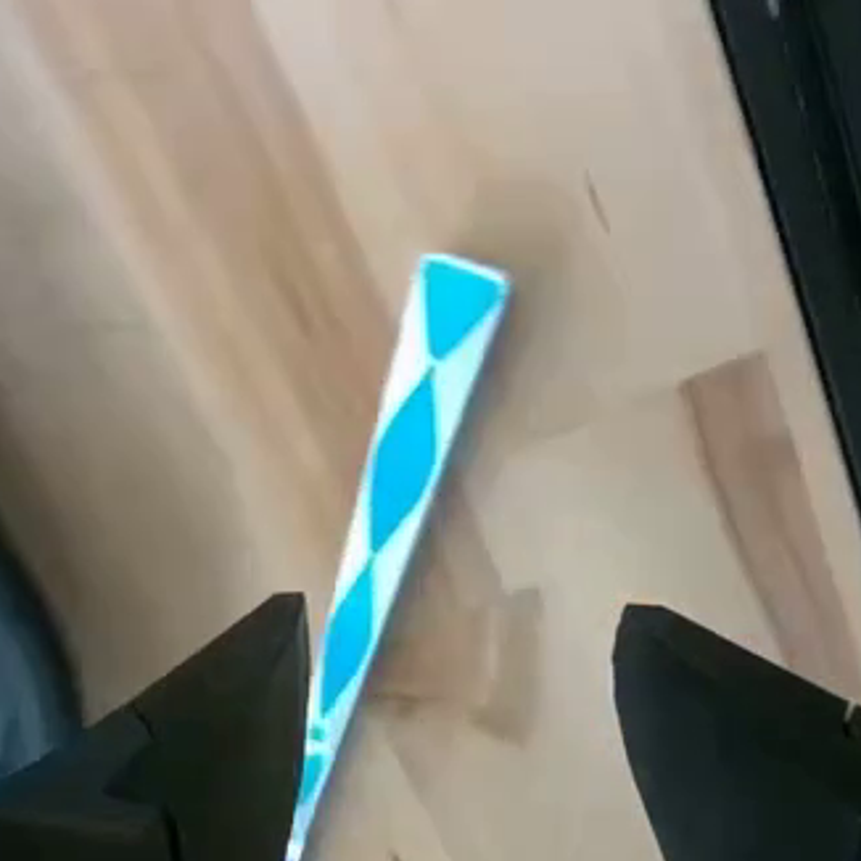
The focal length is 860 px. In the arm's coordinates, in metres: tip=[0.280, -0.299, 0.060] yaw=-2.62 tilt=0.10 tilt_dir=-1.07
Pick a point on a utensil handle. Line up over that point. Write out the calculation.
Utensil handle: at (392, 516)
Spot straight below the gripper: (442, 529)
Offset right in the picture ≈ -0.009 m
Offset up in the picture ≈ 0.003 m
Picture right, in the arm's axes = (cos(yaw), sin(yaw)) = (cos(-2.62), sin(-2.62)) = (-0.867, -0.498)
Picture up, in the arm's axes = (-sin(yaw), cos(yaw)) = (0.498, -0.867)
Move = offset right × picture right + offset up × picture up = -0.009 × (-0.867, -0.498) + 0.003 × (0.498, -0.867) = (0.009, 0.002) m
Target = tip + move = (0.280, -0.299) + (0.009, 0.002) = (0.289, -0.297) m
Length of the move = √(0.009² + 0.002²) = 0.009 m
Lined up already (within 0.02 m)? 0.009 < 0.02, so yes
